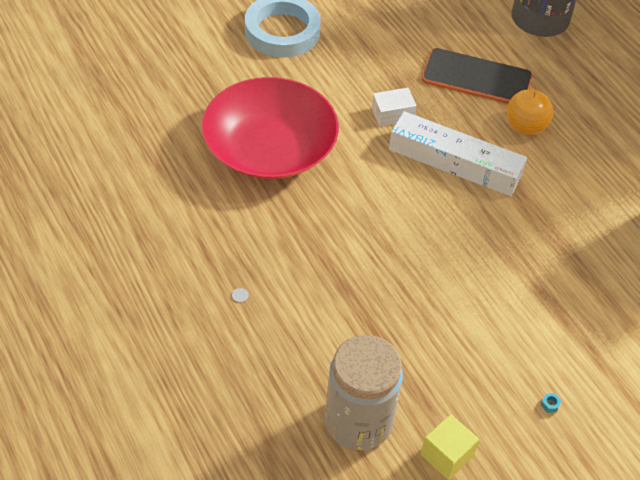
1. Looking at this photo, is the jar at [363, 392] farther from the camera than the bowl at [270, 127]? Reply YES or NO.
NO
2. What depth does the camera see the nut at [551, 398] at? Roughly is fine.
1.2 m
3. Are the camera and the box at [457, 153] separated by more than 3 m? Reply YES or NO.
NO
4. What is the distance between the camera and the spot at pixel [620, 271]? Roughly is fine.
1.4 m
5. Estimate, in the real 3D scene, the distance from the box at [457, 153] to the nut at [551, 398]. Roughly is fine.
0.4 m
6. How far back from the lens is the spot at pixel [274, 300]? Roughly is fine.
1.3 m
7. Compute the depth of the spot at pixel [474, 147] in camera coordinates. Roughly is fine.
1.4 m
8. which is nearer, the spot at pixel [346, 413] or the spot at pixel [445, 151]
the spot at pixel [346, 413]
